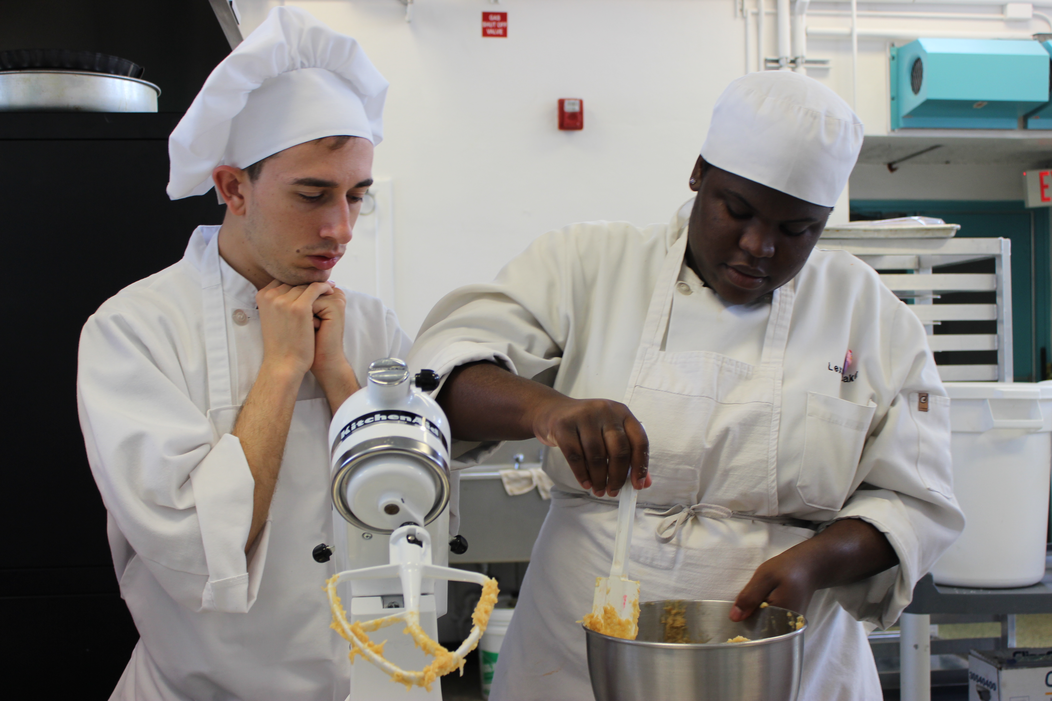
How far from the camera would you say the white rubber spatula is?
1.21m
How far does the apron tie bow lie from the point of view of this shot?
1.45m
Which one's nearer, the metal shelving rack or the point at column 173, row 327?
The point at column 173, row 327
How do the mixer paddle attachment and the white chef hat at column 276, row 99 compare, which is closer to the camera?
The mixer paddle attachment
